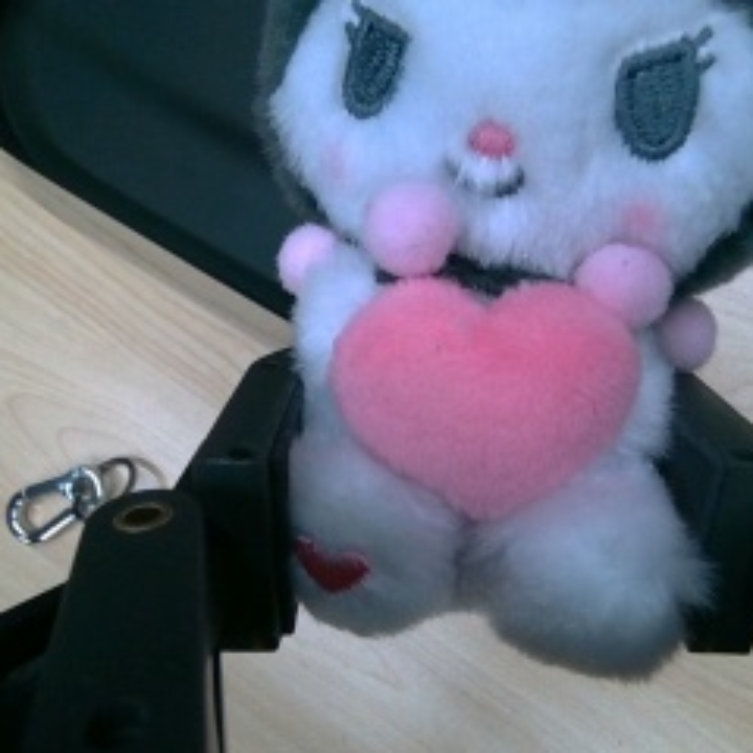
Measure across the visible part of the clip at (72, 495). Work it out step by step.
Physical size ≈ 6.0 cm
Edges: (11, 526), (135, 464)
Size in the image = √((135 - 11)² + (526 - 464)²) = 139 px
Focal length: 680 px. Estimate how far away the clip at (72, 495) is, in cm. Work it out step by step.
Depth = focal length × physical size / size in the image = 680 × 6.0 / 139 = 29.4 cm
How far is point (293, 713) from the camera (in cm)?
25.7
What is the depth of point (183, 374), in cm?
28.1
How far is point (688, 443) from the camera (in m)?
0.08
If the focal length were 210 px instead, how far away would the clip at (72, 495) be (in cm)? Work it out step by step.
Depth = focal length × physical size / size in the image = 210 × 6.0 / 139 = 9.1 cm
